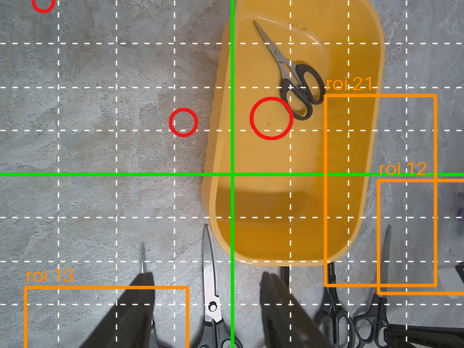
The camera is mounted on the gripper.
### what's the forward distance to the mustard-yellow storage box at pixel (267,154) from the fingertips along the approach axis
roughly 170 mm

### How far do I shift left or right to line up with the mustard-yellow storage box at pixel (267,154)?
right by 64 mm

